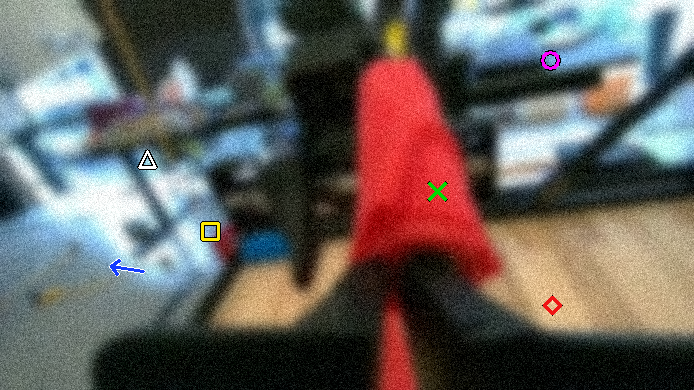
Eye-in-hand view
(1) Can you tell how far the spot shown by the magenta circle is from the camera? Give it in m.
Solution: 0.89
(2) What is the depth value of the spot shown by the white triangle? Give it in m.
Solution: 3.44
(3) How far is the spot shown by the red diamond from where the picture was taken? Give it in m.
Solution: 0.41
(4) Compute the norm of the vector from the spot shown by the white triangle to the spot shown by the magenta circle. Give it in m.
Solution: 3.58
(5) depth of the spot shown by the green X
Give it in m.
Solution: 0.11
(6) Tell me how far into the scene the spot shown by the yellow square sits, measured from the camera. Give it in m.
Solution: 2.82
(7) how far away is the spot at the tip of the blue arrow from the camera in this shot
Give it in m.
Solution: 2.66
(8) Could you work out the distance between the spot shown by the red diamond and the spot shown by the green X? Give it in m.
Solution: 0.39
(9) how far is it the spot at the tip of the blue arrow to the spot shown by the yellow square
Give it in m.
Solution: 0.76
